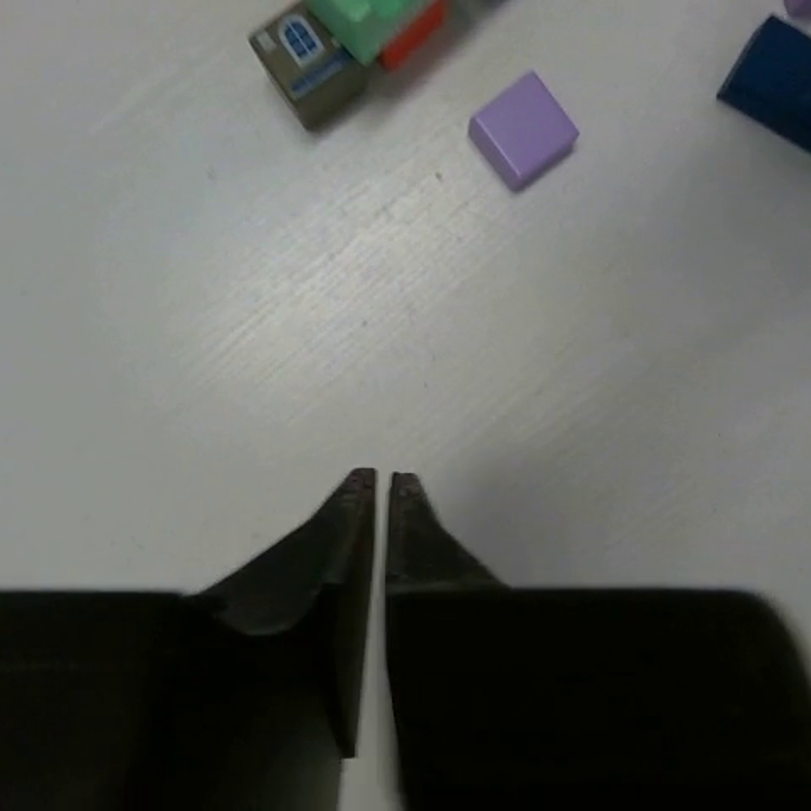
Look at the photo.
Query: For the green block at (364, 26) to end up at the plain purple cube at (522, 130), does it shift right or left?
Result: Right.
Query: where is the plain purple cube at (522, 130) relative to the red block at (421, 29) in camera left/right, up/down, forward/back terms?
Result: 38 millimeters right, 39 millimeters down, 2 millimeters back.
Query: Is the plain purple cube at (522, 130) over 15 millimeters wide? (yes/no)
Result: Yes.
